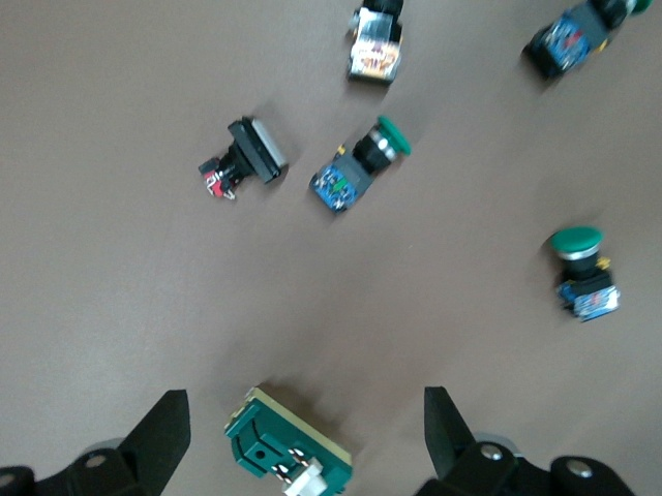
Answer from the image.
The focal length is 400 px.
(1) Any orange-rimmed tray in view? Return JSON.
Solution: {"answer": false}
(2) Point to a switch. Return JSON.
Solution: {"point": [289, 451]}
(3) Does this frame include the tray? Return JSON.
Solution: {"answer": false}
